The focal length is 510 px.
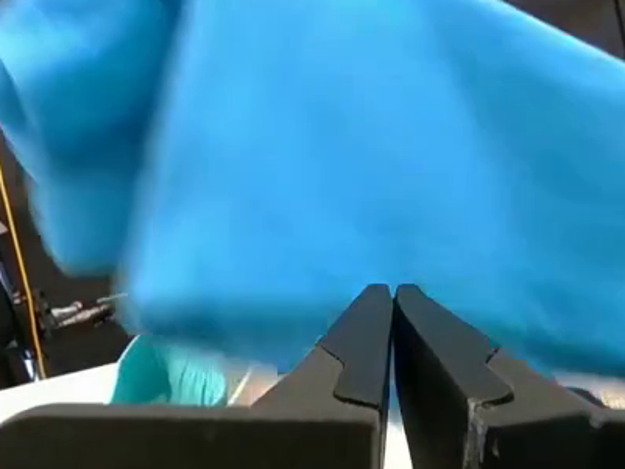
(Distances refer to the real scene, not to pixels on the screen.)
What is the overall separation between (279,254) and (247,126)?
0.114ft

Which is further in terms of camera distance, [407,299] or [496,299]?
[496,299]

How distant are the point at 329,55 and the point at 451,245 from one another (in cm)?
6.0

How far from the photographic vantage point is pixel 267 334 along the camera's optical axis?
130 mm

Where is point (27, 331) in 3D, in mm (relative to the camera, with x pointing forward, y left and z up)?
(2233, 1234, -418)

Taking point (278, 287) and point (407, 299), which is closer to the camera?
point (407, 299)

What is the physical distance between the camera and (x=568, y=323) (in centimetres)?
12.8

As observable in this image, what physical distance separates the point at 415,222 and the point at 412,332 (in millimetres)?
55

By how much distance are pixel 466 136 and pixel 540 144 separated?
0.020 m

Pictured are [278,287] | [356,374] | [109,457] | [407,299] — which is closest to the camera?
[109,457]

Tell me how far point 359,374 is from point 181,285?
0.076 m

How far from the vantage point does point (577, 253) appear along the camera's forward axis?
0.133 meters

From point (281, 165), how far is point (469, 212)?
0.168 feet

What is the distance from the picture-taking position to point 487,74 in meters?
0.132

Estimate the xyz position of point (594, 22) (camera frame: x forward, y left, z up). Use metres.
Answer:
(2.710, -1.579, 1.186)

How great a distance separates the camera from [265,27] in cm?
13.4

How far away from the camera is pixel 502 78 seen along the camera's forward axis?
13.1cm

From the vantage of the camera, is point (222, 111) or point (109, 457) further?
point (222, 111)

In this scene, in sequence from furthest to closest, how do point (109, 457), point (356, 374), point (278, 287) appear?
point (278, 287)
point (356, 374)
point (109, 457)

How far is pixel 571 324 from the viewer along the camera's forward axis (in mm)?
128

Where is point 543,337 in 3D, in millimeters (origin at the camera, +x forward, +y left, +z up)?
(127, -59, -26)

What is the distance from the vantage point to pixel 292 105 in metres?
0.133

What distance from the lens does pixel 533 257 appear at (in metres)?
0.132
